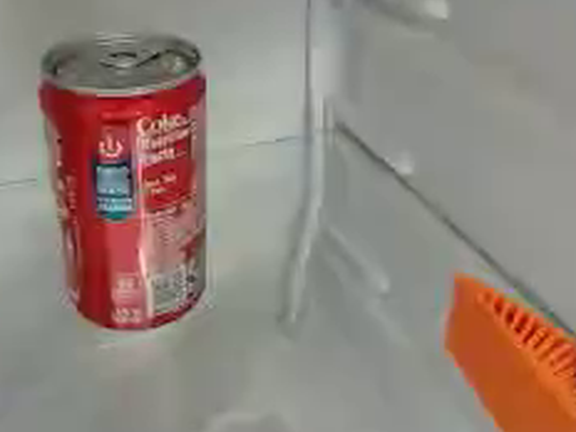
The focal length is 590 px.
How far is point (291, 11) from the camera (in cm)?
35.1
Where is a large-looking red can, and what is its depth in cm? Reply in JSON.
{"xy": [122, 98], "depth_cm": 18.2}
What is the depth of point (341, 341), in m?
0.415
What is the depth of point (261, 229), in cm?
41.5
